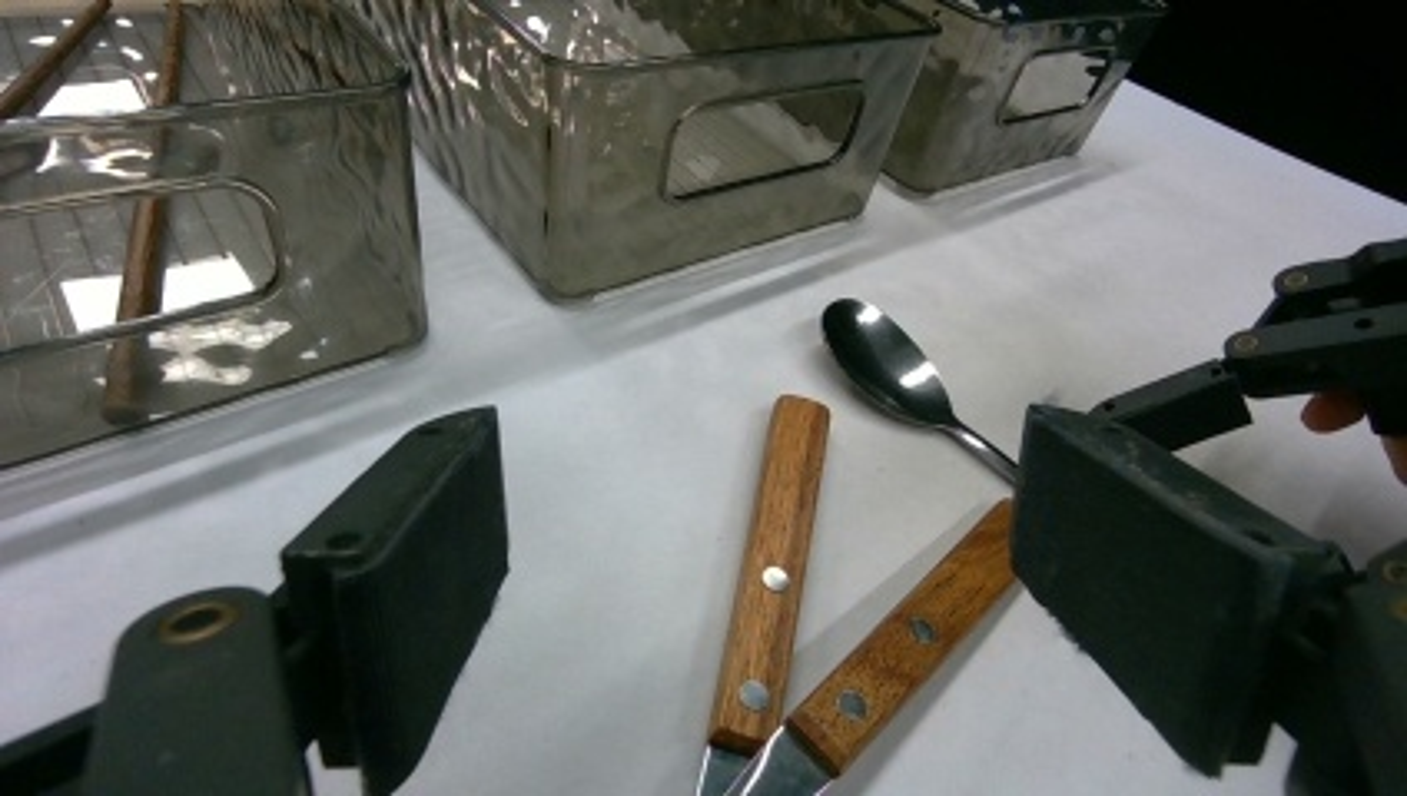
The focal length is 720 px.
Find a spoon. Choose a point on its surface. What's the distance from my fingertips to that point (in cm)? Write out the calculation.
Where the fingertips would meet: at (764, 446), depth ≈ 11.4 cm
Spoon: at (887, 366), depth ≈ 22.3 cm
Forward = object depth - fingertip depth = 22.3 - 11.4 = 10.9 cm
Right of the fingertips ≈ 4.7 cm
Down from the fingertips ≈ -1.7 cm
Distance = √(forward² + right² + down²) = √(10.9² + 4.7² + (-1.7)²) = 12.0 cm
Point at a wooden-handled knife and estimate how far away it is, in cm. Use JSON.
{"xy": [748, 691], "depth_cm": 14.3}
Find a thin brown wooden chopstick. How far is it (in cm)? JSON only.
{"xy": [54, 54], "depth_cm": 27.2}
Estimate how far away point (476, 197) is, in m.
0.24
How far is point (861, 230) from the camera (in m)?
0.30
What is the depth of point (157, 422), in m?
0.17
